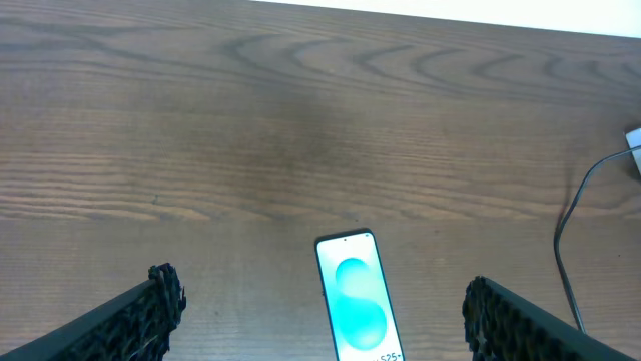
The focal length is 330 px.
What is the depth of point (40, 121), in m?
0.401
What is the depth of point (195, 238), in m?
0.383
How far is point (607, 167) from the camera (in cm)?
50.6
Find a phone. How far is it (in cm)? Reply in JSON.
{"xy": [353, 277], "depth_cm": 38.6}
